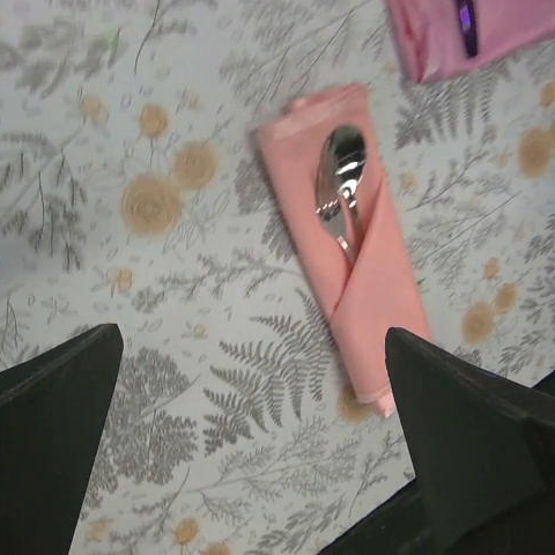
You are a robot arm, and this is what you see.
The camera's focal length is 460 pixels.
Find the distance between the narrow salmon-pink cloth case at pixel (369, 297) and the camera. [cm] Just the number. 36.2
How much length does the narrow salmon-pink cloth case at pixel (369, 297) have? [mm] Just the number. 251
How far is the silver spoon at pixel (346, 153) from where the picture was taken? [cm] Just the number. 33.3
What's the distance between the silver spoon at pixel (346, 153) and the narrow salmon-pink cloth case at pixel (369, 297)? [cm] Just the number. 11.4
